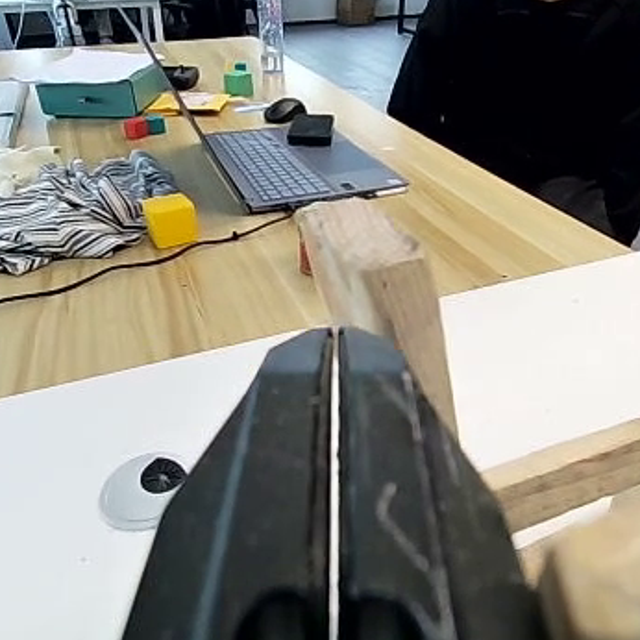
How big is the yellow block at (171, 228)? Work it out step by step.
Actual span ≈ 5.7 cm
Edges: (166, 197), (175, 246)
Span in pixels = sqrt((175 - 166)^2 + (246 - 197)^2) = 50 px
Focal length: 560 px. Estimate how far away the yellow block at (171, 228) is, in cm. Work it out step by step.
Distance from the camera = focal length * actual span / span in pixels = 560 * 5.7 / 50 = 63.8 cm
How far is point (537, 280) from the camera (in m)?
0.564
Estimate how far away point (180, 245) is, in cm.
65.0
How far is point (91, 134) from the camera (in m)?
0.994
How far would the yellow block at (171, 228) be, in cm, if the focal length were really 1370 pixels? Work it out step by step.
Distance from the camera = focal length * actual span / span in pixels = 1370 * 5.7 / 50 = 156.2 cm
